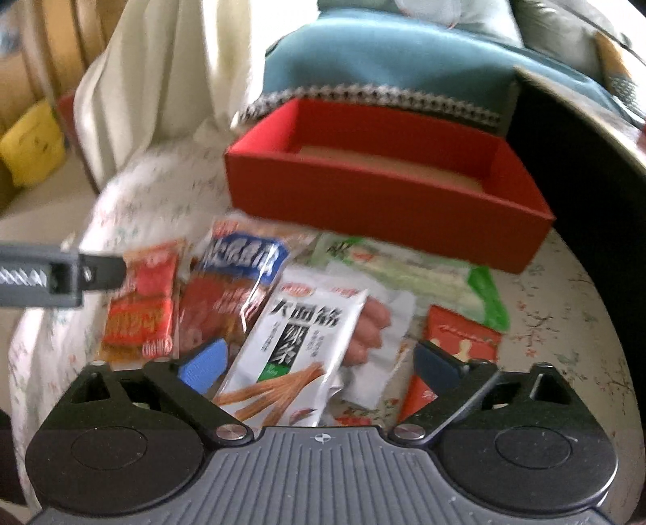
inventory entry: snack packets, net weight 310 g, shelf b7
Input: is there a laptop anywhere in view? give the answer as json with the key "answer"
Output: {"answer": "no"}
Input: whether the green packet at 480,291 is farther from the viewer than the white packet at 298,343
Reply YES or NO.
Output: YES
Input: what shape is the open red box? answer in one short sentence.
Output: it's rectangular.
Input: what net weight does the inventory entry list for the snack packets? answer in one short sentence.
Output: the listed net weight is 310 g.
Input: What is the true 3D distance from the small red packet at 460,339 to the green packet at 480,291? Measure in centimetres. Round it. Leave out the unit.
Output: 6
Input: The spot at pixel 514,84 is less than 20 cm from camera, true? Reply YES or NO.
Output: NO
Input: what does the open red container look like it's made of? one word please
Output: cardboard
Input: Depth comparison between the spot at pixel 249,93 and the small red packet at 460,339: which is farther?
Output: spot at pixel 249,93
